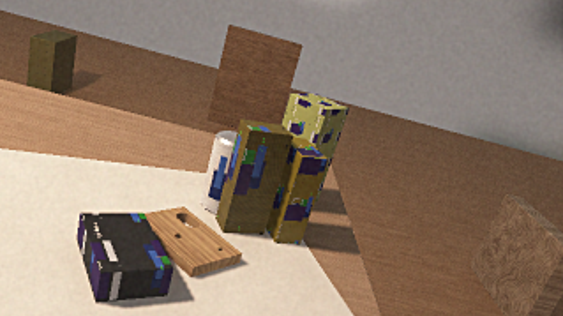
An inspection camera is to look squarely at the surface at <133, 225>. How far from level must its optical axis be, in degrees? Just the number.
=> 90
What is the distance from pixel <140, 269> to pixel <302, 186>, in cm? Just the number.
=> 28
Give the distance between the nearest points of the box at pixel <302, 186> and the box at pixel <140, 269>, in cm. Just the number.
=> 20
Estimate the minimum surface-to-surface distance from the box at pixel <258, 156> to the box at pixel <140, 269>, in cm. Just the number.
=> 13
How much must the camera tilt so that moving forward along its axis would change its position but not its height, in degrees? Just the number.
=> 19
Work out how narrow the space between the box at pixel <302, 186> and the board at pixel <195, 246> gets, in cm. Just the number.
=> 9
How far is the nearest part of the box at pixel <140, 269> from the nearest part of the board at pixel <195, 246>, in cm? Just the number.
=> 1
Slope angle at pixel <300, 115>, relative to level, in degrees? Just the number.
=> 90
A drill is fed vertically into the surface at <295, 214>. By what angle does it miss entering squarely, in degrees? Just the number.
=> 90
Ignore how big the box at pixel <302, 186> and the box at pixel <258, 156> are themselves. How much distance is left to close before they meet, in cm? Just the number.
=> 1
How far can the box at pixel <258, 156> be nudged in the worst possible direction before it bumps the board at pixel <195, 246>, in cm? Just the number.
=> 3
